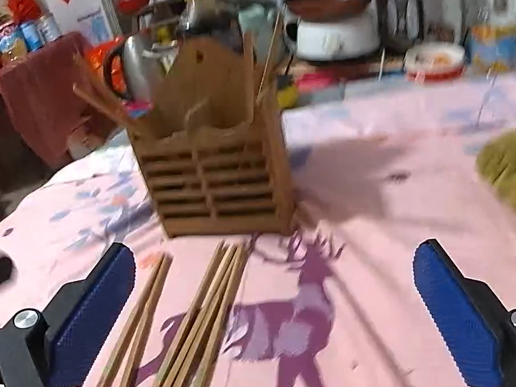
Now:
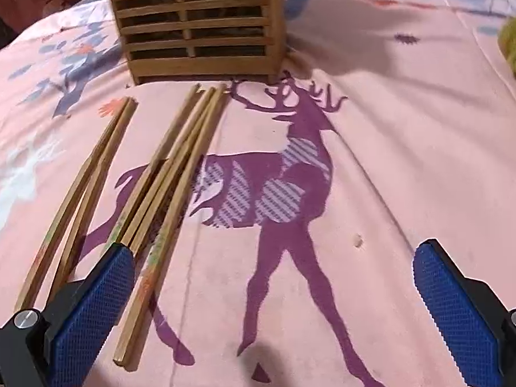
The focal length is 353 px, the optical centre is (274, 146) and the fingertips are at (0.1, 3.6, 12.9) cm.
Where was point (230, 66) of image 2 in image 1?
[247, 224]
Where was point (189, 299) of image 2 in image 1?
out of view
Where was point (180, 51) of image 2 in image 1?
[204, 214]
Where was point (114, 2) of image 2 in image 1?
[142, 164]
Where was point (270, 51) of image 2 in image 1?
[280, 211]
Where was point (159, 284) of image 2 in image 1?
out of view
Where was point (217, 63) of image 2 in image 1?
[236, 223]
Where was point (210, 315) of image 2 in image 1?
out of view
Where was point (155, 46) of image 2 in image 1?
[182, 209]
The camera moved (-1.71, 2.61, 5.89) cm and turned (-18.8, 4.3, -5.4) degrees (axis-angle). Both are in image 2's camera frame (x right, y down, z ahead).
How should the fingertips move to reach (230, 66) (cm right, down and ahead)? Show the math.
Same point in image 1: (247, 224)
Lens distortion: too large to triangulate
Depth ≈ 28.7 cm
Right of the camera ≈ -3.7 cm
Down from the camera ≈ -6.7 cm
From the fingertips = (right, down, depth) − fingertips = (-3.7, -6.7, 28.7) − (0.1, 3.6, 12.9) = (-3.8, -10.3, 15.8) cm
Would the fingertips close on that exact spot? no
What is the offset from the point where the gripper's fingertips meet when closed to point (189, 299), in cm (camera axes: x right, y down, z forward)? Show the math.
Same point in image 1: out of view, so can't triangulate
Depth ≈ 15.5 cm
Right of the camera ≈ -4.1 cm
Down from the camera ≈ 7.3 cm
From the fingertips = (right, down, depth) − fingertips = (-4.1, 7.3, 15.5) − (0.1, 3.6, 12.9) = (-4.2, 3.7, 2.6) cm
Would the fingertips close on that exact spot? no
